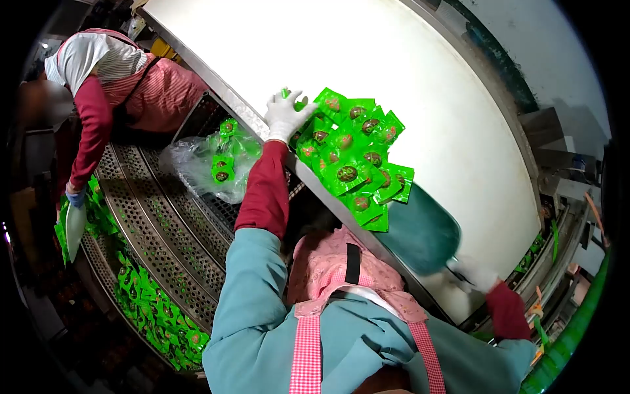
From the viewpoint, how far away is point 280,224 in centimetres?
39.9

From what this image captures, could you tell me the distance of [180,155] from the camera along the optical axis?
0.618m

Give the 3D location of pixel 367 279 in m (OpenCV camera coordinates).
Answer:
(0.123, 0.189, 0.388)

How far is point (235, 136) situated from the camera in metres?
0.728

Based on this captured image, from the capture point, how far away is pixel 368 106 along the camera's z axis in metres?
0.484

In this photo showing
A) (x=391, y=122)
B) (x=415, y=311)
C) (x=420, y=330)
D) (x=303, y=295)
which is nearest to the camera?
(x=420, y=330)

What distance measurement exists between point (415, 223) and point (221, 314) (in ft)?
1.617

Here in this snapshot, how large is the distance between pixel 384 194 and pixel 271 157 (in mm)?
305

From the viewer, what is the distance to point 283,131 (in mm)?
436

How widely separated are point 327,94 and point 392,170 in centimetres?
26.7

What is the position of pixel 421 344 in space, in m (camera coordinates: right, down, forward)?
(0.130, 0.179, 0.156)

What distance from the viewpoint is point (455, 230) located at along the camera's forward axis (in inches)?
15.43

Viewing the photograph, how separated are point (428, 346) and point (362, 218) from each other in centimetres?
36.9

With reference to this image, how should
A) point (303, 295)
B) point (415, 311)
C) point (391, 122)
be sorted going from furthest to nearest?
point (391, 122) → point (303, 295) → point (415, 311)

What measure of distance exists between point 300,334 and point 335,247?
44.4 centimetres

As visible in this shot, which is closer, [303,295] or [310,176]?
[303,295]

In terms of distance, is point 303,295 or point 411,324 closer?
point 411,324

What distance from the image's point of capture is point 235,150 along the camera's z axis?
75.0 cm

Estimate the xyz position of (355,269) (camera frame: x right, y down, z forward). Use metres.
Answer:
(0.100, 0.173, 0.410)

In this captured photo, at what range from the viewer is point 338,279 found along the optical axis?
40.5 cm

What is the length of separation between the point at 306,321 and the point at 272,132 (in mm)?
382

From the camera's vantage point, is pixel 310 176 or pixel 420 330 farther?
pixel 310 176

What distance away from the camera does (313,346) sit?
176 millimetres
